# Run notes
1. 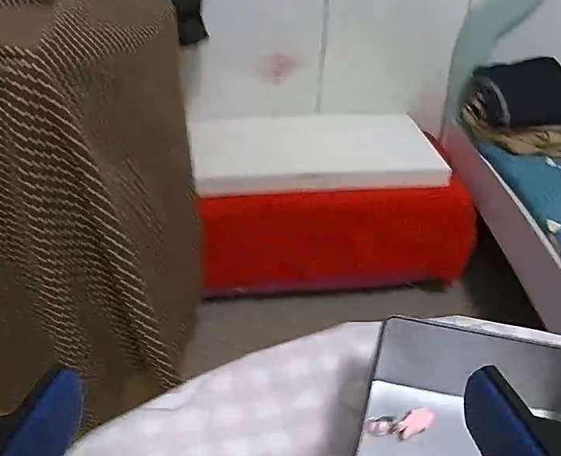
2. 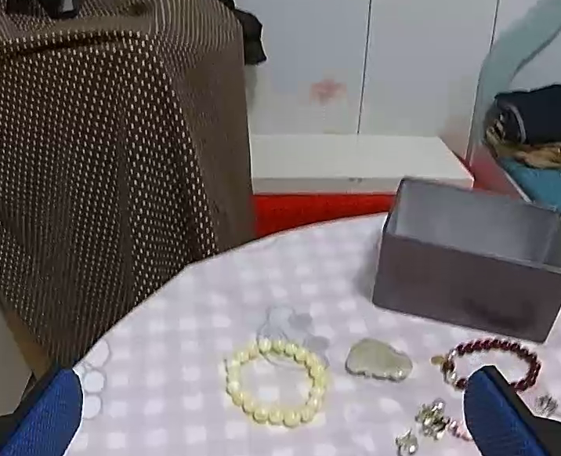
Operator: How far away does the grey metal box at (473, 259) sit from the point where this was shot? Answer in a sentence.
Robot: The camera is separated from the grey metal box at (473, 259) by 30.7 cm.
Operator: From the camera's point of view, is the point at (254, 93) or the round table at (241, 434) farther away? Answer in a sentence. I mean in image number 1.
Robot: Between the round table at (241, 434) and the point at (254, 93), the one lying at greater depth is the point at (254, 93).
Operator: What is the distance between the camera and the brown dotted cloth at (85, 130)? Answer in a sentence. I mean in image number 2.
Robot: Looking through the camera, the brown dotted cloth at (85, 130) is about 64.8 cm away.
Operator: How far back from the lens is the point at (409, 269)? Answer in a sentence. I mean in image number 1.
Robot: The estimated depth of the point at (409, 269) from the camera is 122.3 cm.
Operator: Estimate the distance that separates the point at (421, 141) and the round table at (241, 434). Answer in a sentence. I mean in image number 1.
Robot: A string stretched from the point at (421, 141) to the round table at (241, 434) would measure 106.5 cm.
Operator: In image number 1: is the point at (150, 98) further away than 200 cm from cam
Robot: no
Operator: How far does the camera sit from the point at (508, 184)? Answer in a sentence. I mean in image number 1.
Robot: The point at (508, 184) has a depth from the camera of 102.6 cm.
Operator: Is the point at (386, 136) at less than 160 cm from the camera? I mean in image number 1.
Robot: yes
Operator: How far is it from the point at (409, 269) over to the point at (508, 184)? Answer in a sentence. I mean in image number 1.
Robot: The point at (409, 269) and the point at (508, 184) sit about 34.7 cm from each other.
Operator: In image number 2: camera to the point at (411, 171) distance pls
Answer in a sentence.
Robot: The photo places the point at (411, 171) at a depth of 124.2 cm.
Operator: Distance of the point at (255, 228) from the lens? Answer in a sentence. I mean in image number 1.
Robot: The z-distance from the camera to the point at (255, 228) is 107.7 cm.
